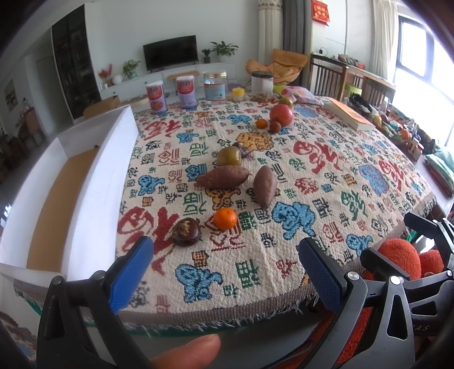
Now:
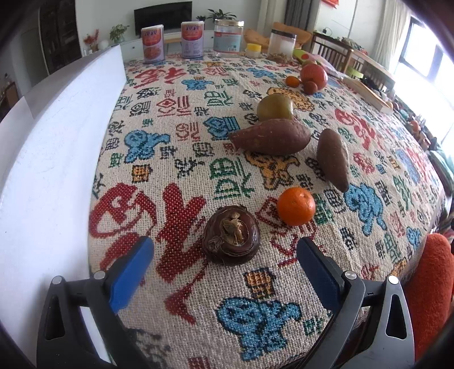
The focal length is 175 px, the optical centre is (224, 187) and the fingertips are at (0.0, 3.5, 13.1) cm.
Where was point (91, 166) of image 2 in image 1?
[119, 196]
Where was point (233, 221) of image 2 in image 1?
[184, 223]
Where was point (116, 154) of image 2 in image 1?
[133, 190]
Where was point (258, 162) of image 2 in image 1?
[212, 194]
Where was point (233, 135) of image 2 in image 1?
[196, 179]
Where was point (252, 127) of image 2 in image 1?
[207, 173]
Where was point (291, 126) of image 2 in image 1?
[230, 170]
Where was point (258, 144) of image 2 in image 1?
[210, 183]
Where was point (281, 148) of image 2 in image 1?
[224, 185]
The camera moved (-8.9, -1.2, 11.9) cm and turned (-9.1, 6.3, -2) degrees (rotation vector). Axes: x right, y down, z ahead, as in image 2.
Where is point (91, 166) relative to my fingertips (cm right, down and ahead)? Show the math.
In image 1: (119, 196)
Lens distortion: too large to triangulate
Estimated depth ≈ 14.9 cm
Right of the camera ≈ -14.5 cm
Down from the camera ≈ -2.4 cm
From the fingertips = (right, down, depth) − fingertips = (-14.5, -2.4, 14.9) − (0.0, 3.5, 13.1) = (-14.5, -5.9, 1.8) cm
Between the fingers? no
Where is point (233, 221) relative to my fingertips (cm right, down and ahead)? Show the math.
In image 1: (184, 223)
Lens distortion: small
With the camera's turn undone = (184, 223) rotated by (9.1, -6.3, 2) degrees = (163, 194)
Shift in x = 163 − 233 = -70 px
Pixels from centre = 163 − 224 = -61 px
Depth = (focal length × move right − pixels from centre × move ahead) / shift = (175 × (-8.9) − (-61) × 11.9) / (-70) = (-1557.5 − (-725.9)) / (-70) = -831.6 / (-70) = 11.9 cm
Right of the camera = (x − centre x) × depth / focal length = (233 − 224) × 11.9 / 175 = 0.6 cm
Down from the camera = (y − centre y) × depth / focal length = (221 − 187) × 11.9 / 175 = 2.3 cm
From the fingertips = (right, down, depth) − fingertips = (0.6, 2.3, 11.9) − (0.0, 3.5, 13.1) = (0.6, -1.2, -1.2) cm
Between the fingers? maybe
